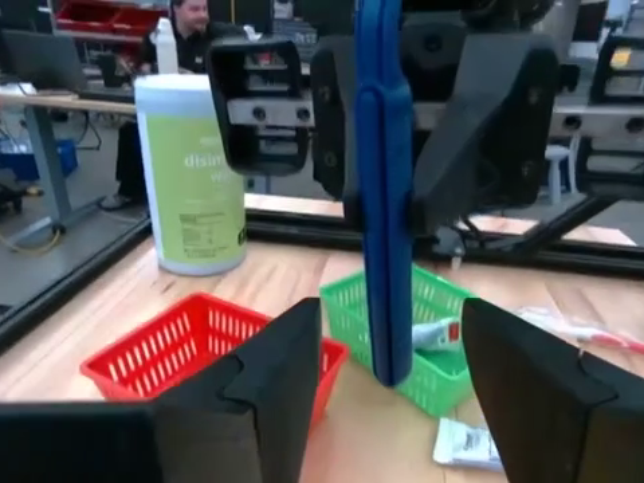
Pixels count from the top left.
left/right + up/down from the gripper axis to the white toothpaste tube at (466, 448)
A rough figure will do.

Right: 7 centimeters, down: 18 centimeters

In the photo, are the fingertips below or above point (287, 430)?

Above

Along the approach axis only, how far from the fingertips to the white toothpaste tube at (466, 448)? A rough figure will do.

14 centimeters

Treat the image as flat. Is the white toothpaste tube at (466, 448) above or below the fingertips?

Below

